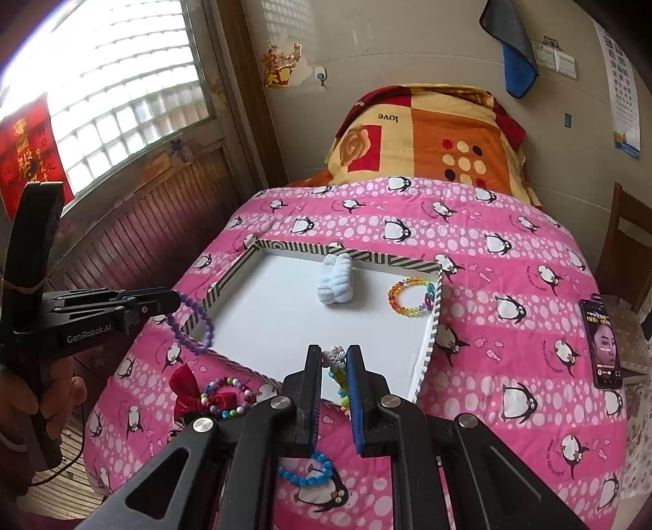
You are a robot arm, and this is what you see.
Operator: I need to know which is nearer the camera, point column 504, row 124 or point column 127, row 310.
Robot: Point column 127, row 310.
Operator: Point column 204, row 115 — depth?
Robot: Approximately 21.3 inches.
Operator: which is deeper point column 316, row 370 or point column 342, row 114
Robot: Point column 342, row 114.
